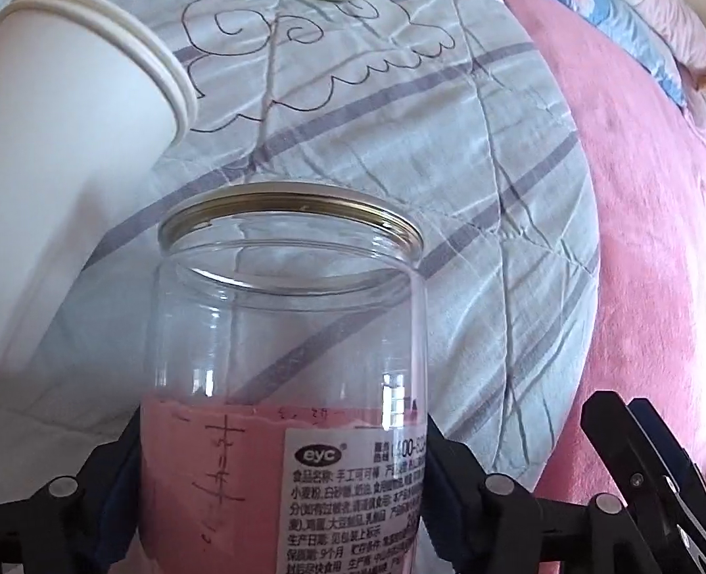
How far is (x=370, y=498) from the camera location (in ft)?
0.229

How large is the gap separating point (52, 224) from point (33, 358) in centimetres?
5.4

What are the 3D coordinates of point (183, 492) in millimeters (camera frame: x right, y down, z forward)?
(-31, 39, 65)

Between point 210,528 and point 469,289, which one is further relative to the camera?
point 469,289

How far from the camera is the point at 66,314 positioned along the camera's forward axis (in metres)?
0.102

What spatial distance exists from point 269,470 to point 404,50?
19.4 cm

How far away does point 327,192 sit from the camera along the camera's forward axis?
3.14 inches

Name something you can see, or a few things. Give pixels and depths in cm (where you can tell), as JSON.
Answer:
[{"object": "clear jar", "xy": [286, 427]}, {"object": "striped quilt", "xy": [352, 144], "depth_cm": 15.1}, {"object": "white cup", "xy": [23, 183], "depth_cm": 6.3}]

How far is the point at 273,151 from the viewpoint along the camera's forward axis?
13.9 centimetres

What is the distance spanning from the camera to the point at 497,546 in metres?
0.060

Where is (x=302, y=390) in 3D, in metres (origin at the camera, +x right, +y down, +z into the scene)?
(-0.009, 0.018, 0.070)

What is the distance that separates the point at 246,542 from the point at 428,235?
0.401ft

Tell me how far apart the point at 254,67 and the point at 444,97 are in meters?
0.090

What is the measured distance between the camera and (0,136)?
0.057 metres

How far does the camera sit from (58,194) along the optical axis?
70 mm

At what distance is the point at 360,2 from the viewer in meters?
0.180

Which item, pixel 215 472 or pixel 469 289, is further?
pixel 469 289

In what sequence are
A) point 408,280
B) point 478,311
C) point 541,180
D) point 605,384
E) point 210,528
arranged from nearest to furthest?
1. point 210,528
2. point 408,280
3. point 478,311
4. point 541,180
5. point 605,384
